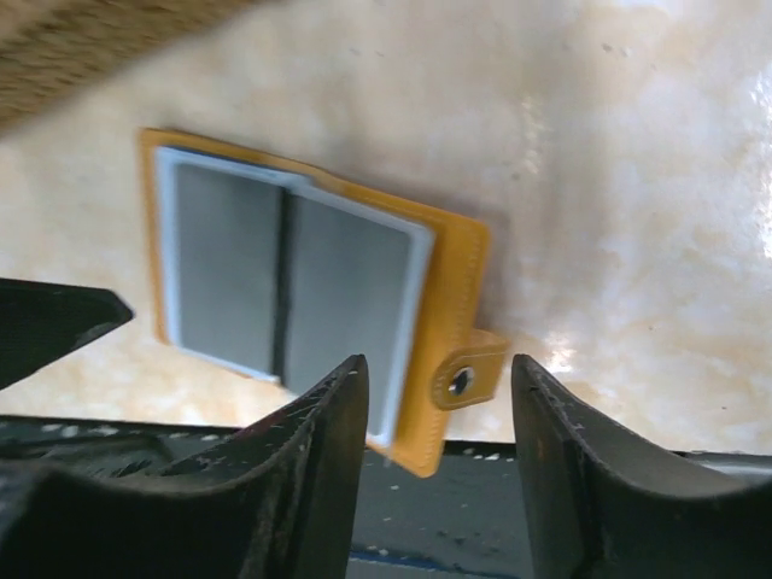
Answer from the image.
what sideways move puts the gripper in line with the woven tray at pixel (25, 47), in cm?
To be in line with the woven tray at pixel (25, 47), the fingertips should slide 13.0 centimeters to the left.

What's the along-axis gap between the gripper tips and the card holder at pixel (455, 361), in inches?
Only counting the approach direction, the card holder at pixel (455, 361) is forward of the fingertip plane by 0.7 inches.

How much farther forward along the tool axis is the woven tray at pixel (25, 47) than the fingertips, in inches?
Depth-wise, along the approach, the woven tray at pixel (25, 47) lies in front of the fingers by 3.3 inches.

